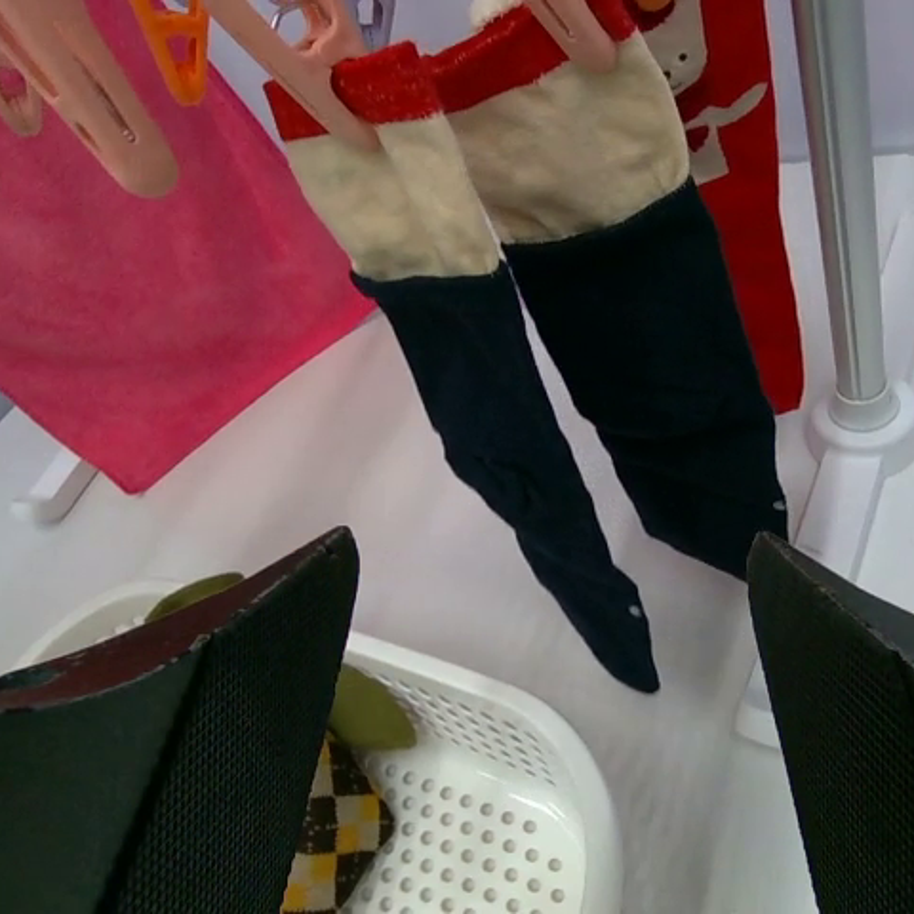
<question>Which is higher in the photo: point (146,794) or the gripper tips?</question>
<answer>The gripper tips</answer>
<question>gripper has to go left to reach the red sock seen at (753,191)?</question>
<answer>No</answer>
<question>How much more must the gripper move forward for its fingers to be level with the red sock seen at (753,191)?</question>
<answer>18.7 centimetres</answer>
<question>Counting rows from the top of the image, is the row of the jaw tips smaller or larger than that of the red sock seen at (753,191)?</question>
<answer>Larger</answer>
